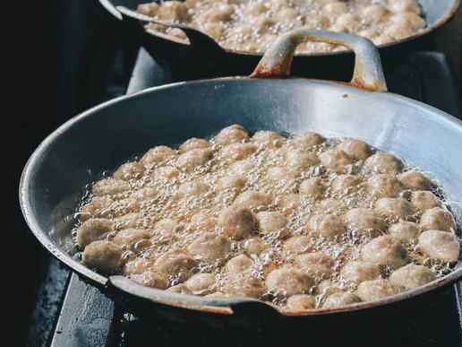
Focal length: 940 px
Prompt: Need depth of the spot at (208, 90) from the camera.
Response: 85.3 cm

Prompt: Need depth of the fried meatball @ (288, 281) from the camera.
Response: 67.2 cm

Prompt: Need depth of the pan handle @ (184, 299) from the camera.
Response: 57.6 cm

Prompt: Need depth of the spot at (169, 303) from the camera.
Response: 58.1 cm

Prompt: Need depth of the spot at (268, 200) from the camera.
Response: 77.1 cm

